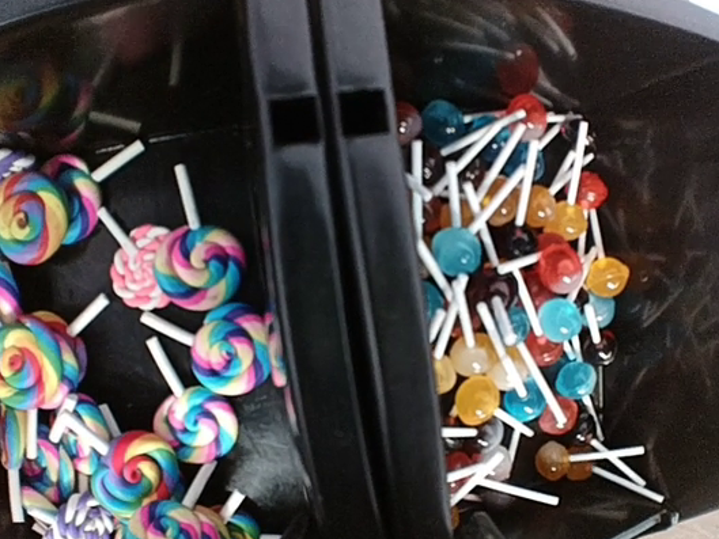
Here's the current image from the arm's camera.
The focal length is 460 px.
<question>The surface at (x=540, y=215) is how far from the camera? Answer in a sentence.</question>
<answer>By my estimate, the surface at (x=540, y=215) is 13.7 cm from the camera.</answer>
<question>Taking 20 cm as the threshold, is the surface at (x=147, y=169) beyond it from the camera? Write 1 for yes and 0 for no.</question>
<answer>0</answer>
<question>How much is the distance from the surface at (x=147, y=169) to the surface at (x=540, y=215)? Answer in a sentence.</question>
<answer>The straight-line distance between the surface at (x=147, y=169) and the surface at (x=540, y=215) is 12.2 cm.</answer>
